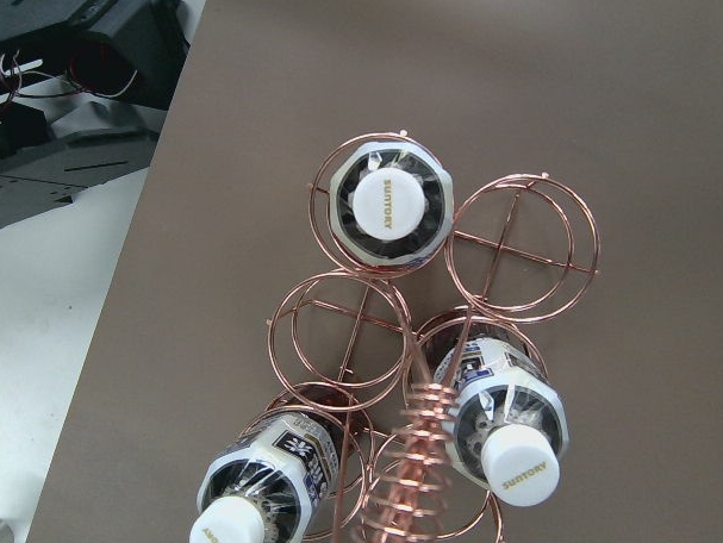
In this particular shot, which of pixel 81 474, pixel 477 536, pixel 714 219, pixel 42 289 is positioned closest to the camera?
pixel 714 219

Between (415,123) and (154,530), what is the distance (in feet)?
1.346

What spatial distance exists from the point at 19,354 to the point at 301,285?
14.06 inches

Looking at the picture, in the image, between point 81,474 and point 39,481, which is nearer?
point 81,474

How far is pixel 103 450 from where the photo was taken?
1.580 ft

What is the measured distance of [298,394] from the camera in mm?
395

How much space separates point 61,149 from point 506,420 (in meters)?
0.393

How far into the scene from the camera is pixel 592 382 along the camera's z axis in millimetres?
432

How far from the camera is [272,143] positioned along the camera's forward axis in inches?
17.60

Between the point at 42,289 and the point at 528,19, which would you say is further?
the point at 42,289

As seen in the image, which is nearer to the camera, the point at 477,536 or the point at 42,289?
the point at 477,536

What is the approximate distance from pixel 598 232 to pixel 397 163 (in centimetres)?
23.4

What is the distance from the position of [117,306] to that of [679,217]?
1.496 ft

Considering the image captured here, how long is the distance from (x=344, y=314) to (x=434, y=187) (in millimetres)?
205

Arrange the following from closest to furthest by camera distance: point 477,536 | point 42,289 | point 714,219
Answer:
1. point 714,219
2. point 477,536
3. point 42,289

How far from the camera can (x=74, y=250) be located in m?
0.581

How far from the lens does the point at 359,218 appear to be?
0.265 metres

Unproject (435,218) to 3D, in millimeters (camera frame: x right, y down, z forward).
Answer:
(36, -26, 272)

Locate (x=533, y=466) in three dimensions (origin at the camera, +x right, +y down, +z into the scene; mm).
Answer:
(77, 88, 248)

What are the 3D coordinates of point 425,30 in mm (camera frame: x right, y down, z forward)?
(50, -187, 428)

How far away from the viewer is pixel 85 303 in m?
0.585

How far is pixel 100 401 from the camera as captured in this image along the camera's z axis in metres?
0.479

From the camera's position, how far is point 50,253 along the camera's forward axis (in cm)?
58.3
